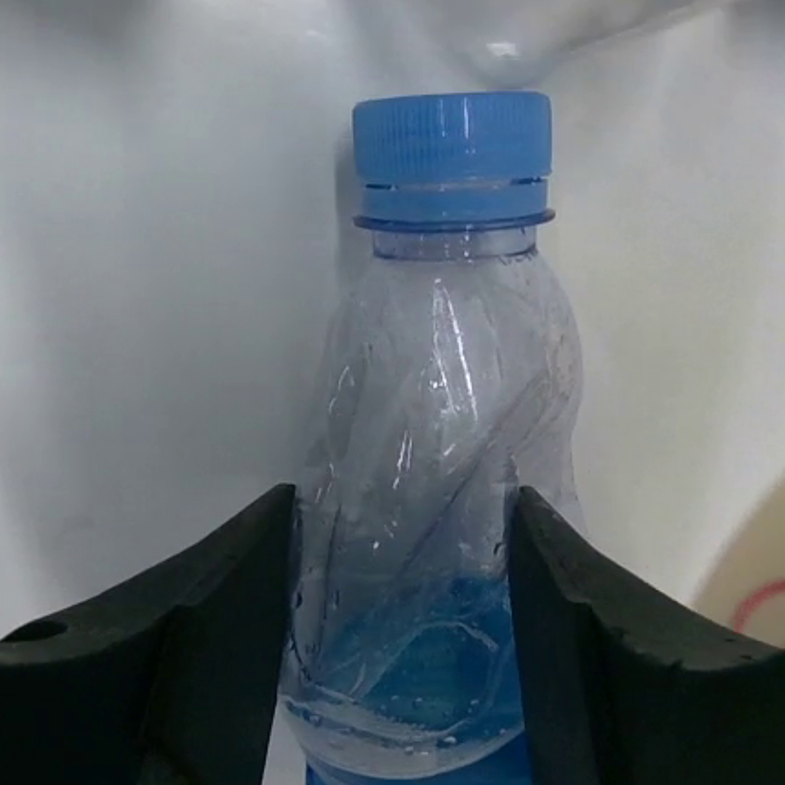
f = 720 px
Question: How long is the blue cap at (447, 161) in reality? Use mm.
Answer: Approximately 31 mm

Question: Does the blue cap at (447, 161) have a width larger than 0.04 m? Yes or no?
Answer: No

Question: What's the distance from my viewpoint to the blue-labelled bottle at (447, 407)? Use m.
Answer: Approximately 0.128 m

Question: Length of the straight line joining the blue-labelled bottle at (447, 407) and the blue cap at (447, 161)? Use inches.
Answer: Approximately 1.7 in

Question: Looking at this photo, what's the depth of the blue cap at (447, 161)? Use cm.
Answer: Approximately 10.5 cm

